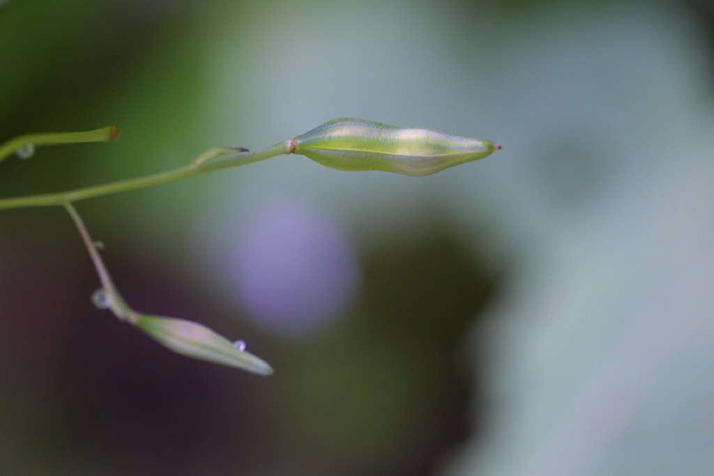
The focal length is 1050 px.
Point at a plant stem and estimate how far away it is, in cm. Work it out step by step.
Location: (100, 269)
Edges: (67, 202), (126, 319)
Size in pixels = √((126 - 67)² + (319 - 202)²) = 131 px
True size ≈ 1.2 cm
Depth = focal length × true size / size in pixels = 1050 × 1.2 / 131 = 9.6 cm
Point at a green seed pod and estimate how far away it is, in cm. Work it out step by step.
Location: (386, 148)
Edges: (288, 142), (498, 149)
Size in pixels = √((498 - 288)² + (149 - 142)²) = 210 px
True size ≈ 2.1 cm
Depth = focal length × true size / size in pixels = 1050 × 2.1 / 210 = 10.5 cm
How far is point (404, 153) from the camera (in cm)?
10.3
